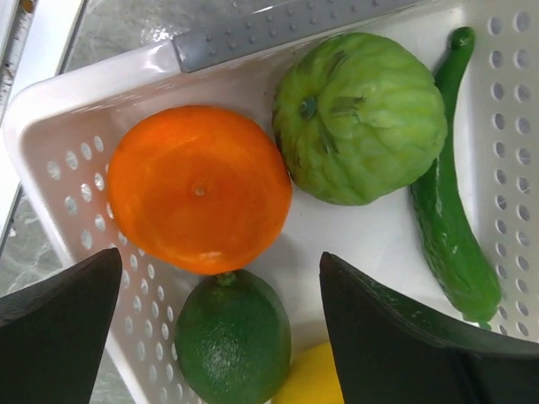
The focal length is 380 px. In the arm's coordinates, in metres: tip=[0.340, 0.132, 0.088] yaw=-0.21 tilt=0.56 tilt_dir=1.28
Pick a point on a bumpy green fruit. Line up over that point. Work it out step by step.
Bumpy green fruit: at (360, 126)
Where the gripper would land: (219, 241)
Error right in the picture ≈ 0.052 m
Error up in the picture ≈ 0.051 m
Picture right, in the arm's axes = (cos(yaw), sin(yaw)) = (cos(-0.21), sin(-0.21)) = (0.978, -0.208)
Picture up, in the arm's axes = (-sin(yaw), cos(yaw)) = (0.208, 0.978)
Move = error right × picture right + error up × picture up = 0.052 × (0.978, -0.208) + 0.051 × (0.208, 0.978) = (0.061, 0.039) m
New position = tip + move = (0.340, 0.132) + (0.061, 0.039) = (0.401, 0.171) m
Length of the move = √(0.061² + 0.039²) = 0.072 m
Lined up before the move (within 0.02 m)? 0.072 ≥ 0.02, so no
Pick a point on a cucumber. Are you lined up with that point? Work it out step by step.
Cucumber: at (456, 261)
Where the gripper would land: (219, 241)
Error right in the picture ≈ 0.129 m
Error up in the picture ≈ -0.026 m
Picture right, in the arm's axes = (cos(yaw), sin(yaw)) = (cos(-0.21), sin(-0.21)) = (0.978, -0.208)
Picture up, in the arm's axes = (-sin(yaw), cos(yaw)) = (0.208, 0.978)
Move = error right × picture right + error up × picture up = 0.129 × (0.978, -0.208) + (-0.026) × (0.208, 0.978) = (0.121, -0.052) m
New position = tip + move = (0.340, 0.132) + (0.121, -0.052) = (0.461, 0.080) m
Length of the move = √(0.121² + (-0.052)²) = 0.132 m
Lined up (within 0.02 m)? 0.132 ≥ 0.02, so no
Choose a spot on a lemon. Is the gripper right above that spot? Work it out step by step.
Lemon: at (308, 399)
Where the gripper would land: (219, 241)
Error right in the picture ≈ 0.047 m
Error up in the picture ≈ -0.097 m
Picture right, in the arm's axes = (cos(yaw), sin(yaw)) = (cos(-0.21), sin(-0.21)) = (0.978, -0.208)
Picture up, in the arm's axes = (-sin(yaw), cos(yaw)) = (0.208, 0.978)
Move = error right × picture right + error up × picture up = 0.047 × (0.978, -0.208) + (-0.097) × (0.208, 0.978) = (0.026, -0.105) m
New position = tip + move = (0.340, 0.132) + (0.026, -0.105) = (0.366, 0.027) m
Length of the move = √(0.026² + (-0.105)²) = 0.108 m
Lined up (within 0.02 m)? 0.108 ≥ 0.02, so no
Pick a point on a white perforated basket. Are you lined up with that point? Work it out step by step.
White perforated basket: at (535, 97)
Where the gripper would land: (219, 241)
Error right in the picture ≈ 0.135 m
Error up in the picture ≈ 0.062 m
Picture right, in the arm's axes = (cos(yaw), sin(yaw)) = (cos(-0.21), sin(-0.21)) = (0.978, -0.208)
Picture up, in the arm's axes = (-sin(yaw), cos(yaw)) = (0.208, 0.978)
Move = error right × picture right + error up × picture up = 0.135 × (0.978, -0.208) + 0.062 × (0.208, 0.978) = (0.145, 0.033) m
New position = tip + move = (0.340, 0.132) + (0.145, 0.033) = (0.485, 0.165) m
Length of the move = √(0.145² + 0.033²) = 0.149 m
Lined up (within 0.02 m)? 0.149 ≥ 0.02, so no
